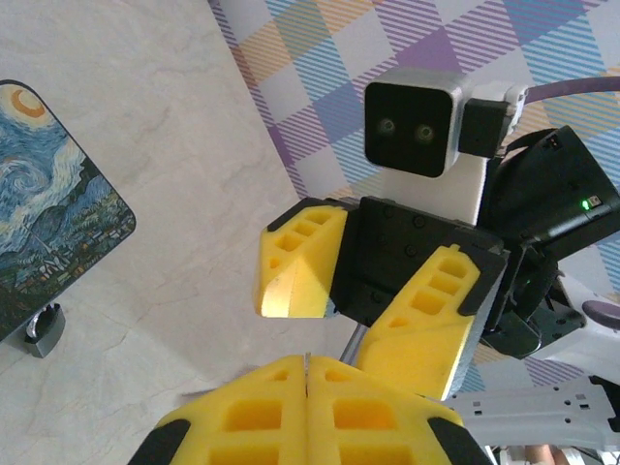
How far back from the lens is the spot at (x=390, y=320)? 4.9 in
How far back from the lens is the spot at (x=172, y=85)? 20.5 in
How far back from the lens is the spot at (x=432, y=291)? 5.3 in
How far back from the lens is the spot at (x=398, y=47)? 26.0 in
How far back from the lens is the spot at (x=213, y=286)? 18.0 in
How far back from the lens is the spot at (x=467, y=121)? 6.2 in
